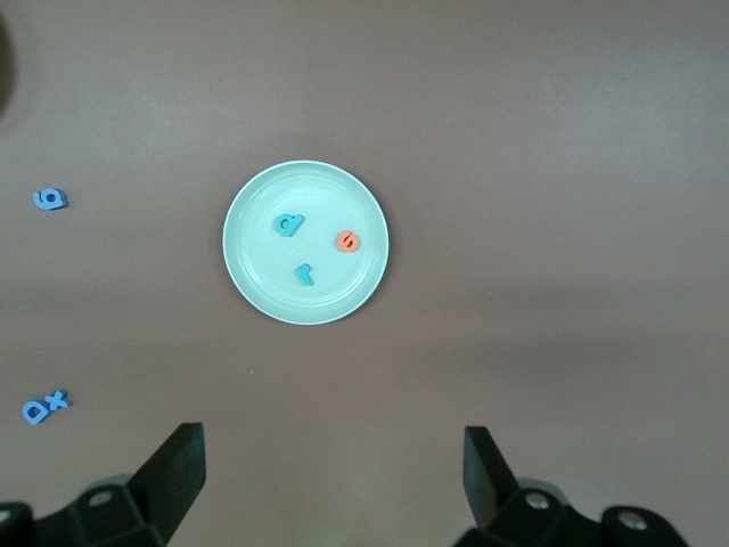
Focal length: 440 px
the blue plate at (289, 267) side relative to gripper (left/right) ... left
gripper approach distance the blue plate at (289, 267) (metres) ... 0.39
